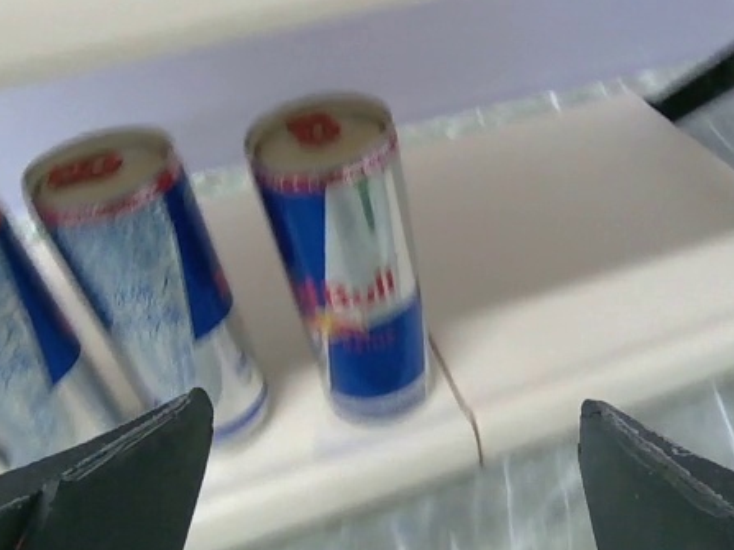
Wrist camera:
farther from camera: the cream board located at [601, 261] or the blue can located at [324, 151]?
the cream board
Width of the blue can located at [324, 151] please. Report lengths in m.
0.048 meters
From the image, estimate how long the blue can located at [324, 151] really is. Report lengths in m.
0.139 meters
